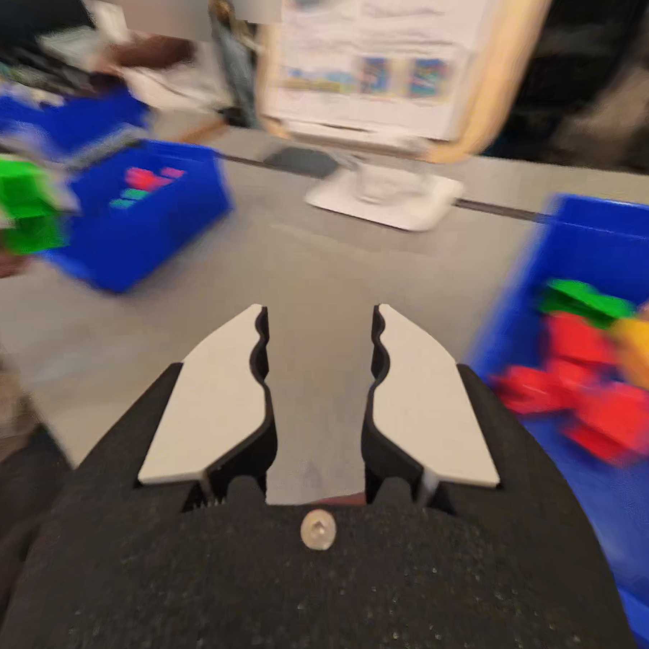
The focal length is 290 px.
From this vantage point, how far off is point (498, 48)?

0.281 meters

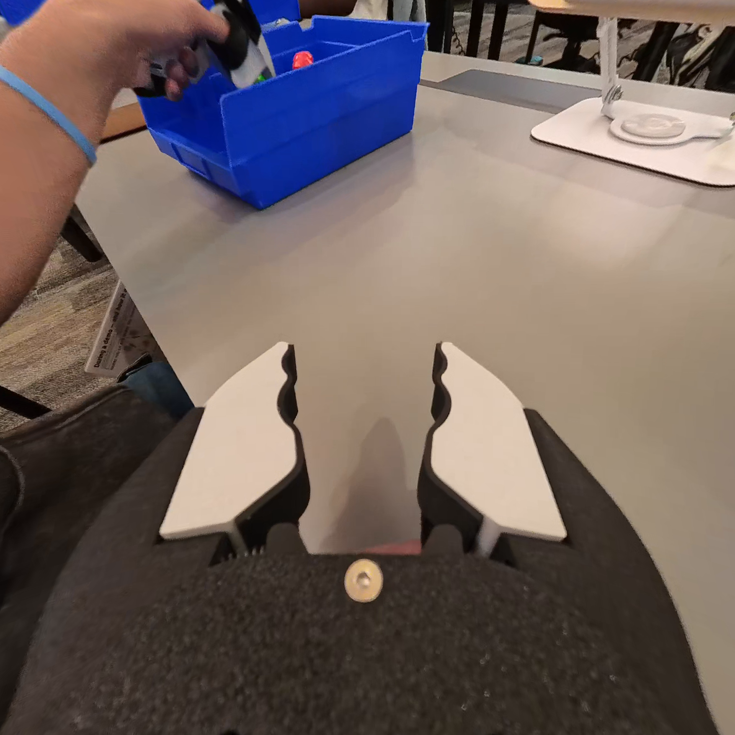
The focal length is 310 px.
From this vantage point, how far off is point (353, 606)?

0.046 meters

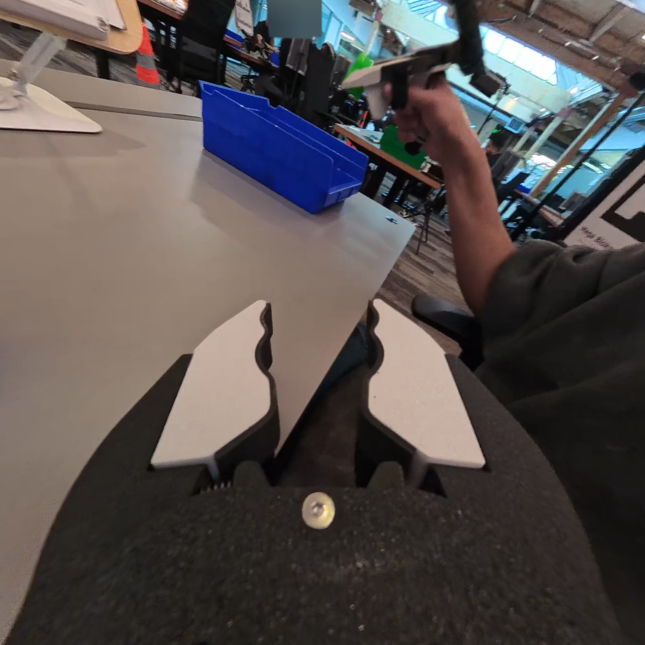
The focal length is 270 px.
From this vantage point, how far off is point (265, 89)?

3.217 meters

